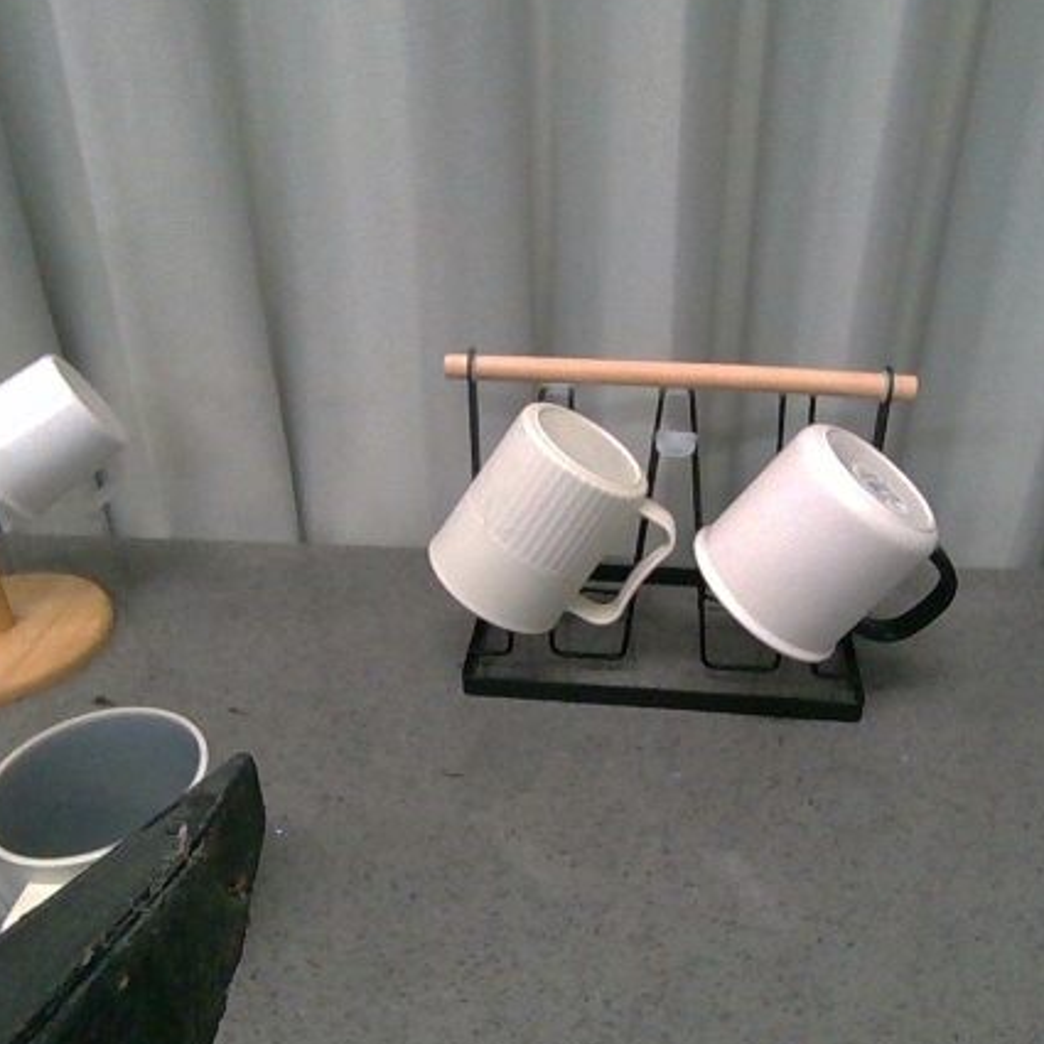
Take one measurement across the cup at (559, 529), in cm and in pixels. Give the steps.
Actual size ≈ 11.4 cm
Endpoints: (490, 622), (623, 445)
Size in pixels = √((623 - 490)² + (622 - 445)²) = 221 px
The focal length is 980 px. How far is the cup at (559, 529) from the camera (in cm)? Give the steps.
Distance from the camera = focal length · actual size / size in pixels = 980 · 11.4 / 221 = 50.6 cm
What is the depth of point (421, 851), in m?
0.457
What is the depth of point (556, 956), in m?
0.408
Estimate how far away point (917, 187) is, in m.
0.588
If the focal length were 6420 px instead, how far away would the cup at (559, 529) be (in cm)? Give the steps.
Distance from the camera = focal length · actual size / size in pixels = 6420 · 11.4 / 221 = 331.2 cm
